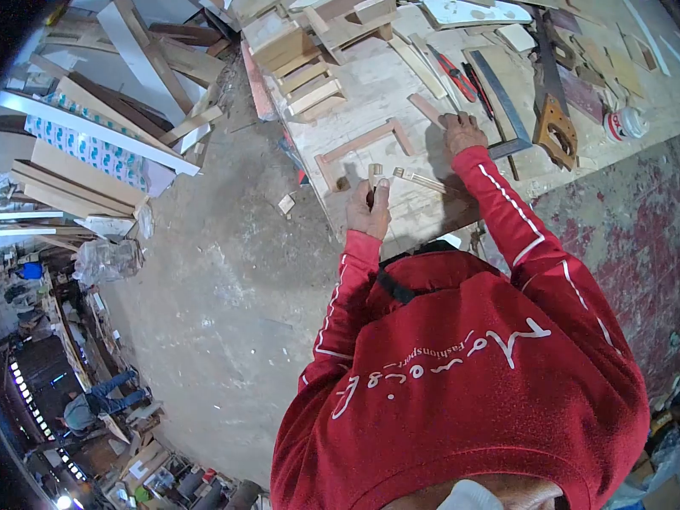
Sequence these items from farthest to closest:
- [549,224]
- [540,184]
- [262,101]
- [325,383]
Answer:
[549,224], [262,101], [540,184], [325,383]

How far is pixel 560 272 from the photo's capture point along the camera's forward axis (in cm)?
24.6

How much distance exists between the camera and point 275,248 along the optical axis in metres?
1.474

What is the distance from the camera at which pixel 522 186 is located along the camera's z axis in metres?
0.448

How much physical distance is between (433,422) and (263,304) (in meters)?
1.498

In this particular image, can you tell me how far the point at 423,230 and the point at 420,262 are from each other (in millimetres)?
94

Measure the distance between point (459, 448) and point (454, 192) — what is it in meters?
0.484

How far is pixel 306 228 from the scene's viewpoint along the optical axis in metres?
1.406

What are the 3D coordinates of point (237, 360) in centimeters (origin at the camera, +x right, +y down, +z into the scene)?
(-78.5, 78.0, 174.1)

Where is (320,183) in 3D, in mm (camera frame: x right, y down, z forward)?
(-45, -160, 573)

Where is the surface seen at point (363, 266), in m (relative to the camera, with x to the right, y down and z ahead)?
(0.036, 0.018, 0.401)

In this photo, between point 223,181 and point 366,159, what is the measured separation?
50.86 inches

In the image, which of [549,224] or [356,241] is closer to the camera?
[356,241]

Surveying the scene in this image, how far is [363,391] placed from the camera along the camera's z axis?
8.93 inches

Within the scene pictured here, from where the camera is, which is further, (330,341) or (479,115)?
(479,115)

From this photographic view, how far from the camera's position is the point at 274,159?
1374 millimetres

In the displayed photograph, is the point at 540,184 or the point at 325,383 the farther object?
the point at 540,184

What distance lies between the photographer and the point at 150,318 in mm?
2040

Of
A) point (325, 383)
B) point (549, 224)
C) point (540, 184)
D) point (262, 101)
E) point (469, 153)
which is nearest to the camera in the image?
point (325, 383)

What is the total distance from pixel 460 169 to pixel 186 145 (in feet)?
5.867

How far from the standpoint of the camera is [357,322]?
382 mm

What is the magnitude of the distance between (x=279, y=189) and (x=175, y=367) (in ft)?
6.562

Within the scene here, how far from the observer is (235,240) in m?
1.534
